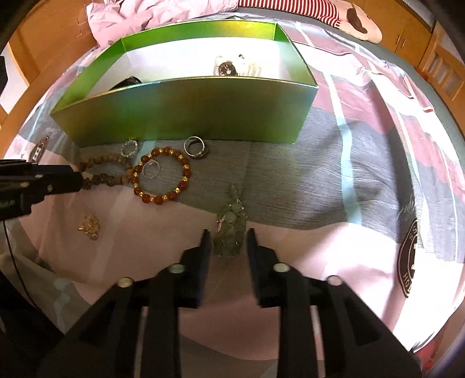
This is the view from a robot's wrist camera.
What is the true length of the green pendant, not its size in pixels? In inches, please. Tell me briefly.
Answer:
At its longest, the green pendant measures roughly 2.3 inches.
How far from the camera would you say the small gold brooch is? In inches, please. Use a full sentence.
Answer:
Seen from the camera, the small gold brooch lies at a depth of 5.1 inches.
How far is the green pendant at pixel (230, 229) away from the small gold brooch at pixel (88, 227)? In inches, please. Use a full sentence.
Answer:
The distance of the green pendant from the small gold brooch is about 5.3 inches.
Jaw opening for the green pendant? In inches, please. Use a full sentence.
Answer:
A grasp on the green pendant requires a jaw opening of about 0.9 inches.
